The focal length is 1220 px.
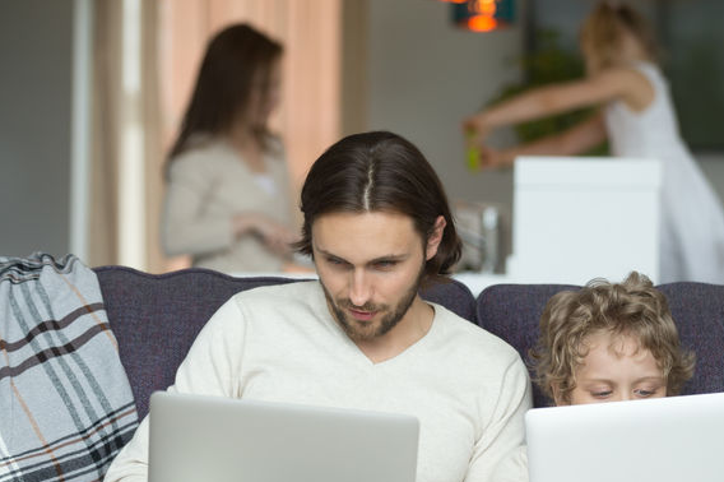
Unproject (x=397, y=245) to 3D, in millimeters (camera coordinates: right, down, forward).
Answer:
(51, 7, 1767)

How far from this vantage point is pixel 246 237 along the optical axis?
328 centimetres

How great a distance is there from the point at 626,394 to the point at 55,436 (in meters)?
0.87

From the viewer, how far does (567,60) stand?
213 inches

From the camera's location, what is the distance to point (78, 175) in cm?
582

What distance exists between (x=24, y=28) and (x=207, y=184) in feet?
9.39

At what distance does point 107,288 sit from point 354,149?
0.54 meters

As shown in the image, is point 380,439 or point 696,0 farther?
point 696,0

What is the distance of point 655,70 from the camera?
11.4 ft

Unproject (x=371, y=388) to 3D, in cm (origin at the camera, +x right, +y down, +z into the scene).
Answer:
(1, 22, 178)

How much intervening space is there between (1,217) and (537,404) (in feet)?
13.9

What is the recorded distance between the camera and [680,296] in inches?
81.8

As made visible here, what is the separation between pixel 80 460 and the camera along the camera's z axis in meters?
1.87

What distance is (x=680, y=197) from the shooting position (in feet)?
11.2

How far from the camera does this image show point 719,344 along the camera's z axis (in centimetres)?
201

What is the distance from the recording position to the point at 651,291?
187 cm

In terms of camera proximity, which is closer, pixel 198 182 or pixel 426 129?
pixel 198 182

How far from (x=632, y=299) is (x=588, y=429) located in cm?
44

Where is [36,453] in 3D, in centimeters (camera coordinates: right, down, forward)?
(-49, 32, 185)

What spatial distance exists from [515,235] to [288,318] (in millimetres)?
1139

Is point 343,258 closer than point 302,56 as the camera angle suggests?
Yes

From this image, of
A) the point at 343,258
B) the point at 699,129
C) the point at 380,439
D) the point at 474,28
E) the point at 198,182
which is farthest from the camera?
the point at 699,129

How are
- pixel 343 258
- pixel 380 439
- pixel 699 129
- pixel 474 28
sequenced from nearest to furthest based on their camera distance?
pixel 380 439
pixel 343 258
pixel 474 28
pixel 699 129
